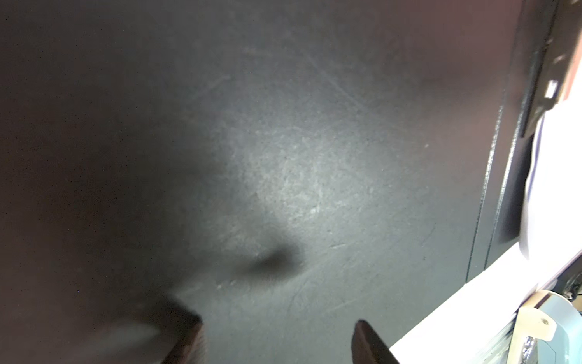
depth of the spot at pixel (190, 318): 8.6 cm.
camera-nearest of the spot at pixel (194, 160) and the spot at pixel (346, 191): The spot at pixel (194, 160).
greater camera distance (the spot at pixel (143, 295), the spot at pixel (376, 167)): The spot at pixel (376, 167).
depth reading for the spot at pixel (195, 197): 7.2 cm.
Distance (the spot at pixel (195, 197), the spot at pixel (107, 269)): 2.9 cm.
